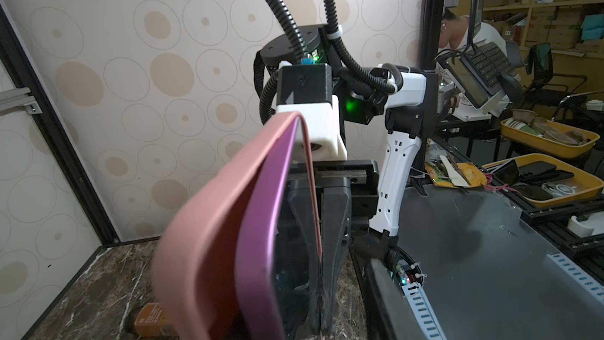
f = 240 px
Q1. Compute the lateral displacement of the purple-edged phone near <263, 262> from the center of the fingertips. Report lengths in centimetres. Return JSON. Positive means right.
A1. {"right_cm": -1.2}

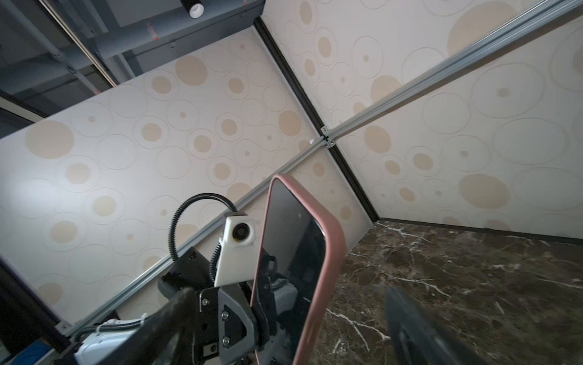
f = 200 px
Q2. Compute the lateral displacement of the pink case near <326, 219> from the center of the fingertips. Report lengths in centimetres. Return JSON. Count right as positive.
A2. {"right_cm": 1.7}

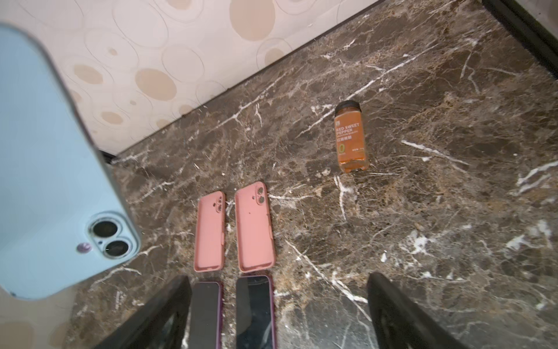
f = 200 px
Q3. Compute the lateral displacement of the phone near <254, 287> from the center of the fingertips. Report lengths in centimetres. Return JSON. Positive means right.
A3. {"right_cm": -3.8}

